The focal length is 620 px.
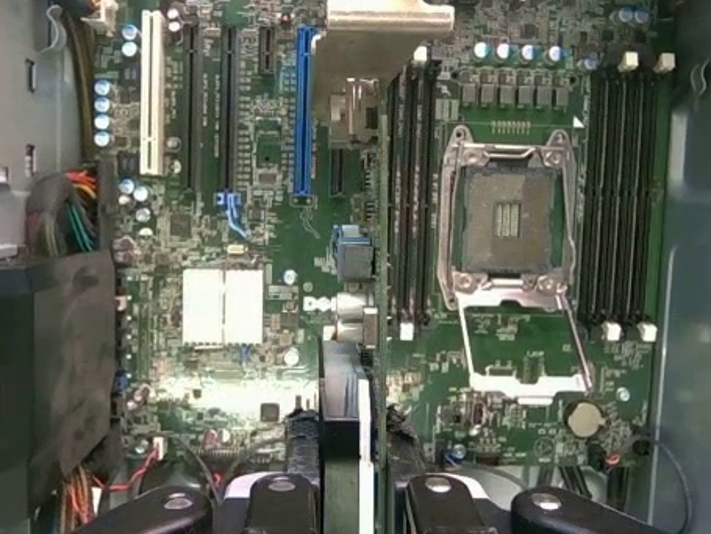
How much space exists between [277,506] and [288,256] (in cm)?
24.9

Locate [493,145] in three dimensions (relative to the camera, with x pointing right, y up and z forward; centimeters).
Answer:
(7.6, 6.7, 34.4)

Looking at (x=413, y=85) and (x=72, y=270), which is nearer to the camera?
(x=72, y=270)

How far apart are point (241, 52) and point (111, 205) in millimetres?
109

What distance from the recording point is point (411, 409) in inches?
14.10

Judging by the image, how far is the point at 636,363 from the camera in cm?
36.7

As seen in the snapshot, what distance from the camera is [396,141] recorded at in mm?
340

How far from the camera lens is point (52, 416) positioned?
0.804 ft

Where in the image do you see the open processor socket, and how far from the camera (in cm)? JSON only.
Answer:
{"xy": [507, 217], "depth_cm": 34.9}

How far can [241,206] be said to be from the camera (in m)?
0.337

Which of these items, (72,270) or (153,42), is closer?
(72,270)

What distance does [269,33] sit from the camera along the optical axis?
328mm

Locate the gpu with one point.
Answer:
(344,412)

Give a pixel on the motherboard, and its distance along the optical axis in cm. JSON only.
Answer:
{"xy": [225, 397], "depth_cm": 34.7}

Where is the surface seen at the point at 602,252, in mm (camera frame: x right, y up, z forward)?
(139, 9, 356)

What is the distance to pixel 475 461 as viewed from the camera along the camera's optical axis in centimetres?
36.4

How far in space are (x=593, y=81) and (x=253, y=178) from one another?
195 millimetres

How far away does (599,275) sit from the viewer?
357 mm

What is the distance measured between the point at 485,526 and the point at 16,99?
0.256 metres

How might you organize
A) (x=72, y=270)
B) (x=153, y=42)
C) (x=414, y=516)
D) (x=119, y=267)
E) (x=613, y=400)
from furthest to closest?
(x=613, y=400)
(x=119, y=267)
(x=153, y=42)
(x=72, y=270)
(x=414, y=516)
